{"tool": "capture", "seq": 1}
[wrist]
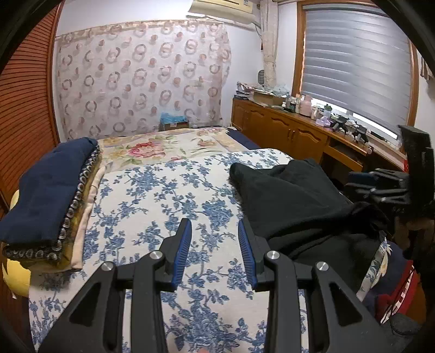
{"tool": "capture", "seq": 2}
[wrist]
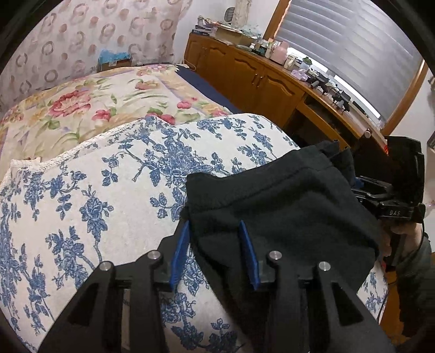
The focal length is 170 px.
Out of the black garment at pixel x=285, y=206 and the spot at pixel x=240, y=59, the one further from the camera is the spot at pixel x=240, y=59.
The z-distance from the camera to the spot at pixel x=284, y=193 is 13.3 centimeters.
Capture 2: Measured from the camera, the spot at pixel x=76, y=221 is 9.9 centimeters away.
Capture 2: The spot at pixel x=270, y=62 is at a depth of 106.7 centimeters.
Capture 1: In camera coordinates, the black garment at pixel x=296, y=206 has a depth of 24.6 centimeters.
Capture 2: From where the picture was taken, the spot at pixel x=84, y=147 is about 41.2 centimeters away.
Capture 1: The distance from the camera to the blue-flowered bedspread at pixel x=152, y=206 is 27.7 centimeters.
